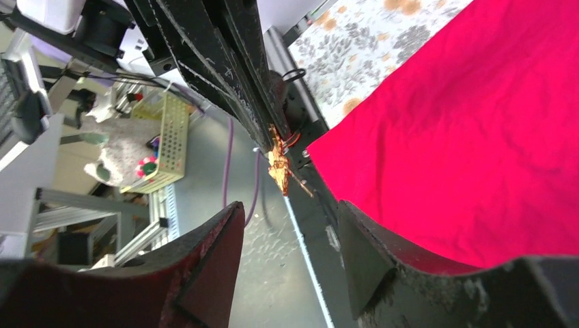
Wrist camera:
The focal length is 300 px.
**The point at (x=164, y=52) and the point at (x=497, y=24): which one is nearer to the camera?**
point at (x=164, y=52)

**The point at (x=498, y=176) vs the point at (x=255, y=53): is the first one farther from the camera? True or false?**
true

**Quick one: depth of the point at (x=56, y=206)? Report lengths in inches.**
79.7

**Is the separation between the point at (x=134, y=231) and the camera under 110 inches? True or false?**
true

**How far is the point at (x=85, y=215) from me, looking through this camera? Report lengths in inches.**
84.5

